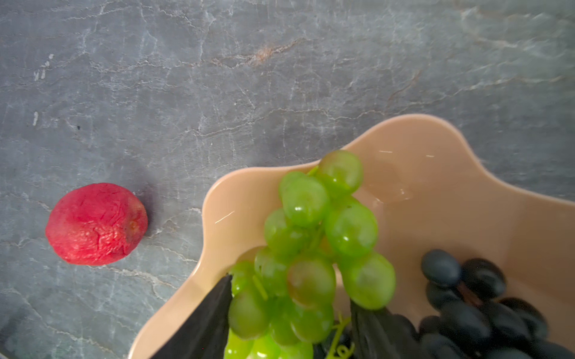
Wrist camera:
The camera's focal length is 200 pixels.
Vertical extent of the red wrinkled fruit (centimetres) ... 6
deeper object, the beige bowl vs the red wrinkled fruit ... red wrinkled fruit
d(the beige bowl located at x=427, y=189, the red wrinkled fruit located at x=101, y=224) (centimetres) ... 21
